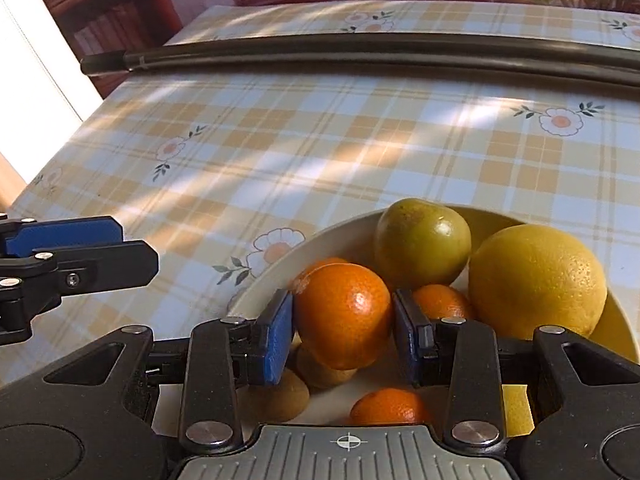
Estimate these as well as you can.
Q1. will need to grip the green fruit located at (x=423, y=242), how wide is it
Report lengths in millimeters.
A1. 45 millimeters

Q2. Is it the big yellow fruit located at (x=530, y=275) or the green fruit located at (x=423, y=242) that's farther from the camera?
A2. the green fruit

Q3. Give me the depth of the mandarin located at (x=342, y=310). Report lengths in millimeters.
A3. 129 millimeters

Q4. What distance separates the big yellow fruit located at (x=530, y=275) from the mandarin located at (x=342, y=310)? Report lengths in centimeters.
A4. 8.1 centimeters

